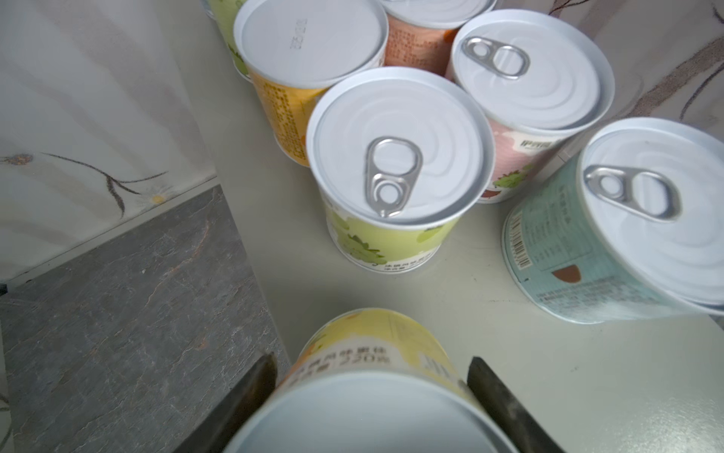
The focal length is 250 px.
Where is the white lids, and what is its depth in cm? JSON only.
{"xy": [430, 129], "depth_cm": 10.5}
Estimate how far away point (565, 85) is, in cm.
11.7
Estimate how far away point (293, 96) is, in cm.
11.7
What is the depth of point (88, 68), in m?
0.343
